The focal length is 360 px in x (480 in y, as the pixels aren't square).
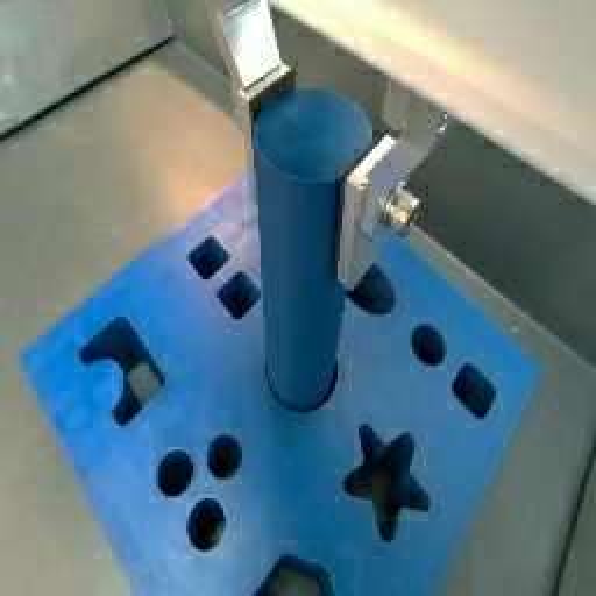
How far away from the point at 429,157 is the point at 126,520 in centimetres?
29.3

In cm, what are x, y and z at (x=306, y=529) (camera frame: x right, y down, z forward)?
(0.7, 8.7, 18.1)

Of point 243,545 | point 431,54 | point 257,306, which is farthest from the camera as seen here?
point 257,306

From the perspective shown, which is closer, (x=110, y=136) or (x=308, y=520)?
(x=308, y=520)

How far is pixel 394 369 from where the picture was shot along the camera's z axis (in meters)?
0.222

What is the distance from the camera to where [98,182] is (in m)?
0.345

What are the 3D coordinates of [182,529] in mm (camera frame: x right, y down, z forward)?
(-53, 86, 178)

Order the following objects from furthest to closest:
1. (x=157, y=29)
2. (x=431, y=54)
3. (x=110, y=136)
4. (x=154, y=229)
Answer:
1. (x=157, y=29)
2. (x=110, y=136)
3. (x=154, y=229)
4. (x=431, y=54)

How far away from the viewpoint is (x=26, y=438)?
0.790 feet

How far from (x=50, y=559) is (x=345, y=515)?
0.574ft

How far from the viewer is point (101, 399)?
0.668 feet

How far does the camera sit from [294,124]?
0.394 ft

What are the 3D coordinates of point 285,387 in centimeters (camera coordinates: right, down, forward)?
(-0.3, 3.5, 18.8)

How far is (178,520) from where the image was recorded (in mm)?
180

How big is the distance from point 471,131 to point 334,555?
0.246 metres

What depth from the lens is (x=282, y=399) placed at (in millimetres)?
201

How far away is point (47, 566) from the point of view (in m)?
0.210

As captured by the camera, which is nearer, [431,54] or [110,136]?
[431,54]

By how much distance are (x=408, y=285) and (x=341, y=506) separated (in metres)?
0.121

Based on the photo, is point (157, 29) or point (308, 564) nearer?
point (308, 564)

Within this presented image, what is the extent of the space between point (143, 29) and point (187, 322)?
35.2 centimetres

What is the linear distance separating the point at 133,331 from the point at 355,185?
0.176m

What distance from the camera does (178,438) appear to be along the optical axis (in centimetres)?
19.7
